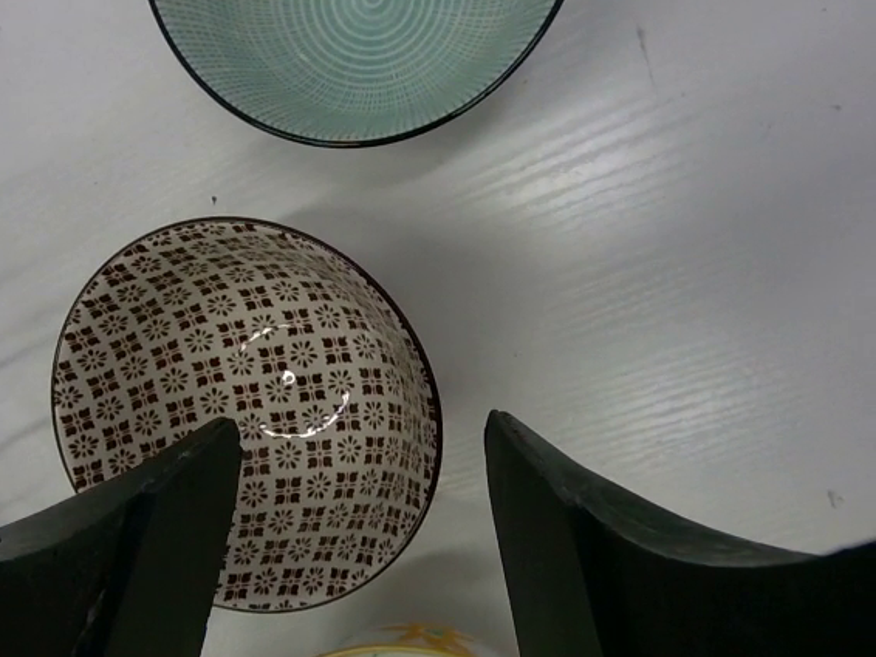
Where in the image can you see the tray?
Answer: I can't see the tray here.
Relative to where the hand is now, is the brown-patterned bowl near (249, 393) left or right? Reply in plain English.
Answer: With the gripper as reference, the brown-patterned bowl near (249, 393) sits to the left.
